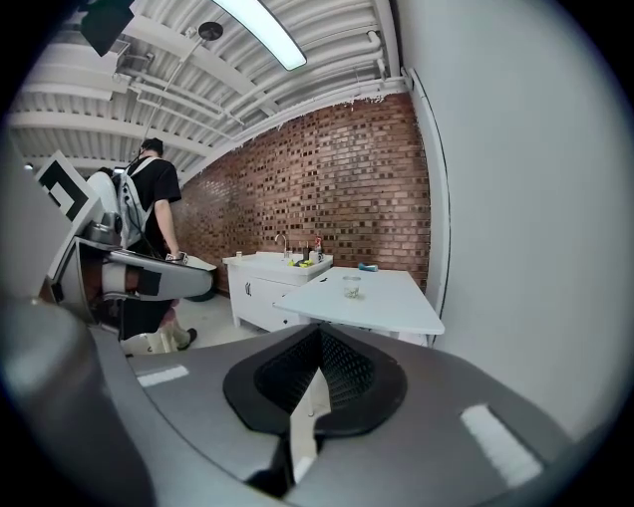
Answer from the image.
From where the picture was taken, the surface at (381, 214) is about 1.2 meters away.
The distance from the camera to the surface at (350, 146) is 1.2 meters.
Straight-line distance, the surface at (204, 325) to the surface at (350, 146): 2.5 meters.
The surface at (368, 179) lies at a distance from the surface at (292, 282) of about 1.1 meters.
